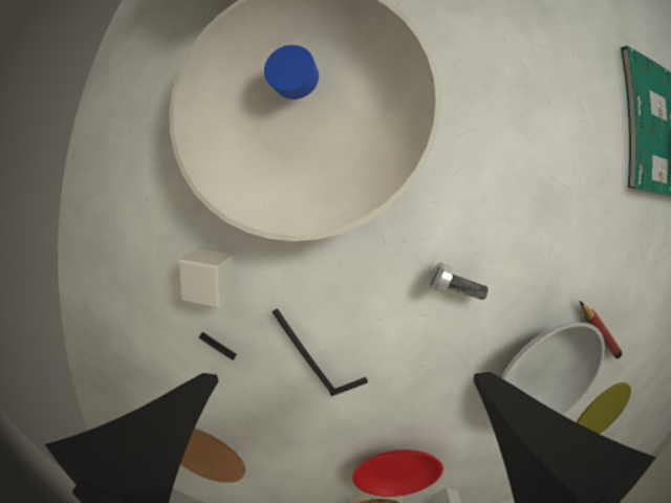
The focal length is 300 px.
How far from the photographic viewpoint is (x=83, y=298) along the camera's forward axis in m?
0.215

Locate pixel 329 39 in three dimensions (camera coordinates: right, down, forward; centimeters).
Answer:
(-0.6, -12.4, 14.4)

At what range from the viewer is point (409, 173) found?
0.460ft

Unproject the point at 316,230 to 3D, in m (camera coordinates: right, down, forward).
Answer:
(-0.010, -0.011, 0.152)

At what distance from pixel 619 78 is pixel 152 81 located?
0.358 metres

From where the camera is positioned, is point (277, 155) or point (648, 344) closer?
point (277, 155)

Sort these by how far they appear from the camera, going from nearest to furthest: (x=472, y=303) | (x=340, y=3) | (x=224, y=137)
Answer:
(x=340, y=3) < (x=224, y=137) < (x=472, y=303)

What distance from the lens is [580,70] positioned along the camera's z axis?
136mm

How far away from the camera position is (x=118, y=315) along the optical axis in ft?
0.704

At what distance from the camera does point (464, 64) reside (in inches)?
5.81

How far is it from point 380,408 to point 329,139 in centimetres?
20.3

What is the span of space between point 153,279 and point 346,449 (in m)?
0.222

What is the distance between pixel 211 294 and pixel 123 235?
10.2 centimetres

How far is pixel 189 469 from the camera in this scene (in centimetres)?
26.7

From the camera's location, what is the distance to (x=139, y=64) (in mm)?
158

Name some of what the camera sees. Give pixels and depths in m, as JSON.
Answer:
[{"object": "cylinder", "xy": [291, 71], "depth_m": 0.136}, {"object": "block", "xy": [207, 277], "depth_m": 0.166}, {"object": "bolt", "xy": [455, 283], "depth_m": 0.172}, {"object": "hex key", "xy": [312, 362], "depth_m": 0.204}, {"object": "bowl", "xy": [559, 365], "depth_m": 0.195}]

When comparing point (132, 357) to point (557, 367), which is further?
point (132, 357)

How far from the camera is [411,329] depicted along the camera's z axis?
0.197 m
